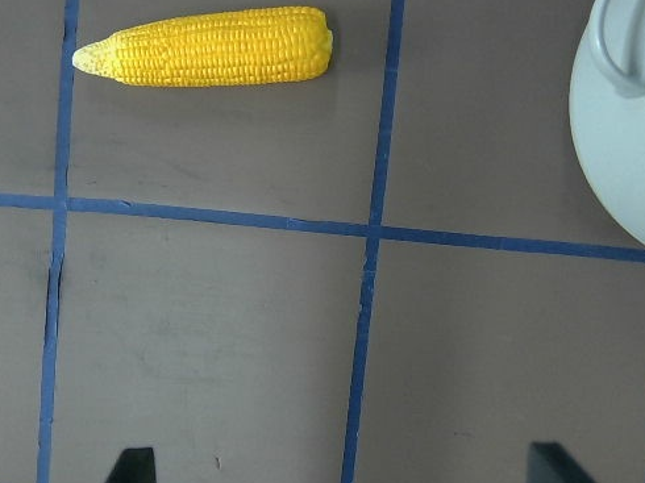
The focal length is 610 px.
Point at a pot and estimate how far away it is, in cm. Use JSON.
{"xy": [637, 92], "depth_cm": 33.4}
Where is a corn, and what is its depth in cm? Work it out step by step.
Position in the image: (263, 46)
Opposite edges: (72, 60), (331, 40)
Apparent size = sqrt((331 - 72)**2 + (60 - 40)**2) = 260 px
Physical size ~ 18.2 cm
Depth = focal length * physical size / apparent size = 610 * 18.2 / 260 = 42.7 cm
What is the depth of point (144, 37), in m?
0.414
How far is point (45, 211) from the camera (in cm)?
46.2
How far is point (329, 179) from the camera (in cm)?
45.8
